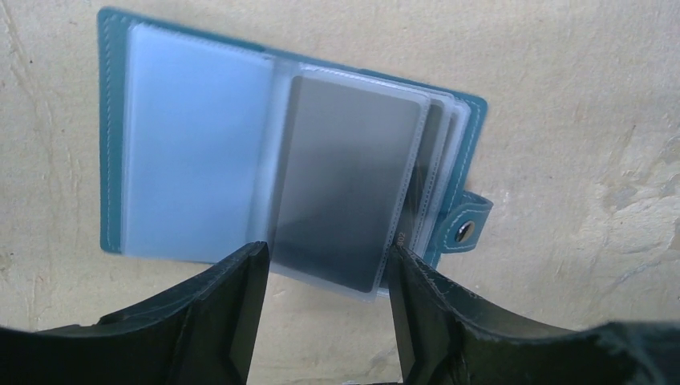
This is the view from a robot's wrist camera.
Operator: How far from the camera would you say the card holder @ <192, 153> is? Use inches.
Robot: 6.2
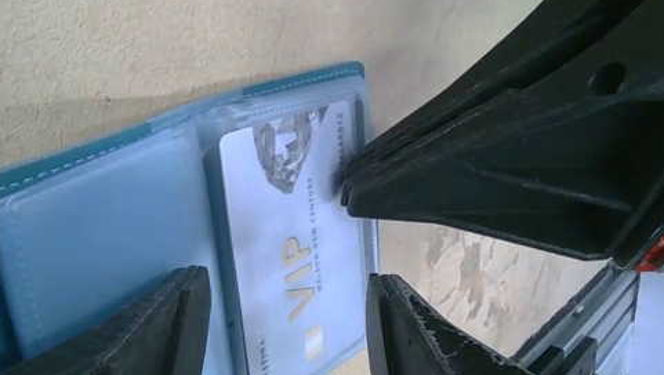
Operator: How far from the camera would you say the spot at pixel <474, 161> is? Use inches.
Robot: 6.7
